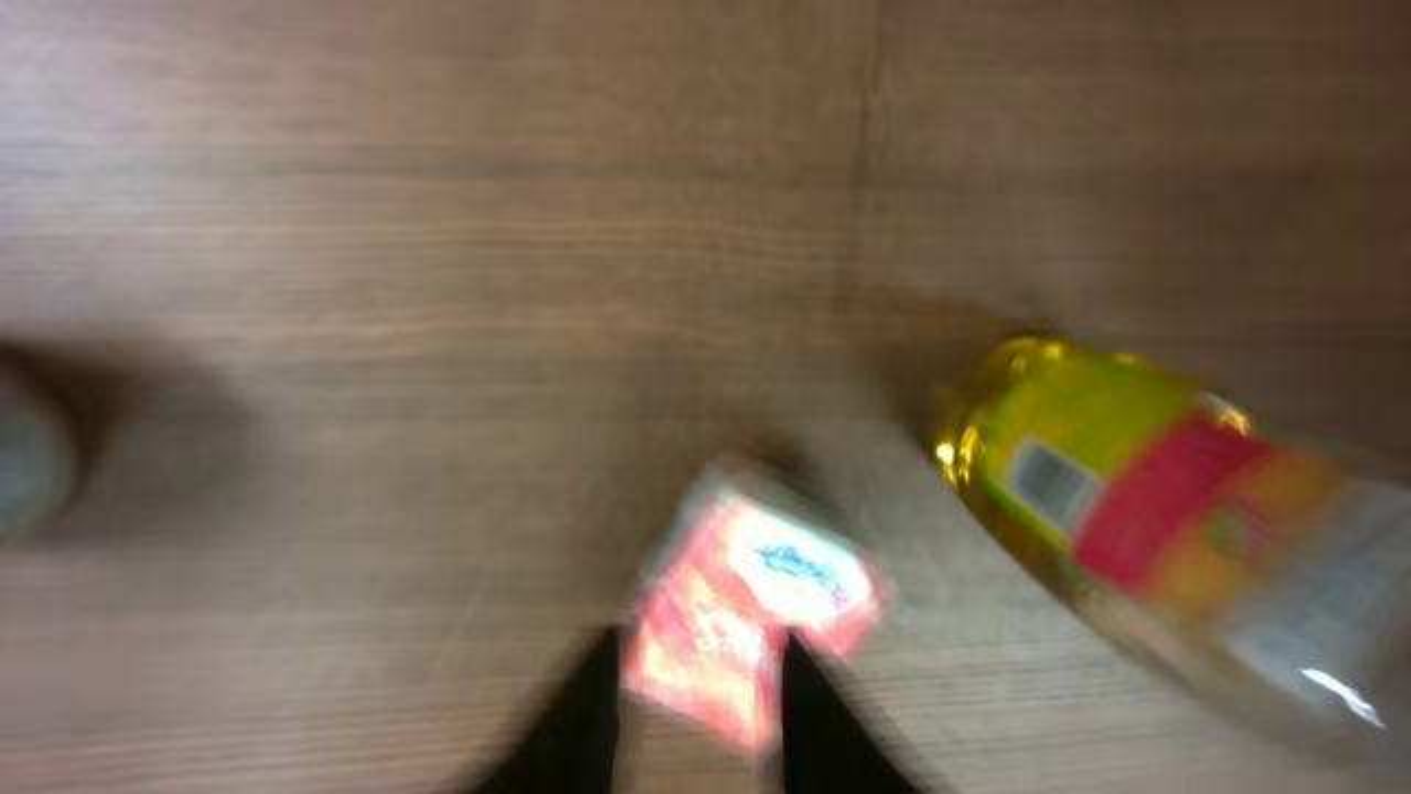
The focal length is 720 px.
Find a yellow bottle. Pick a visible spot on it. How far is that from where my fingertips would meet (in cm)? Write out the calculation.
Where the fingertips would meet: at (696, 658), depth ≈ 9.5 cm
Yellow bottle: at (1218, 548), depth ≈ 13.8 cm
Ahead = object depth − fingertip depth = 13.8 − 9.5 = 4.3 cm
Right of the fingertips ≈ 10.2 cm
Down from the fingertips ≈ -0.5 cm
Total distance = √(ahead² + right² + down²) = √(4.3² + 10.2² + (-0.5)²) = 11.1 cm
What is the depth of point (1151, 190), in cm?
21.5
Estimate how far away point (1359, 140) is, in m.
0.218
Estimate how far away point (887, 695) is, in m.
0.257
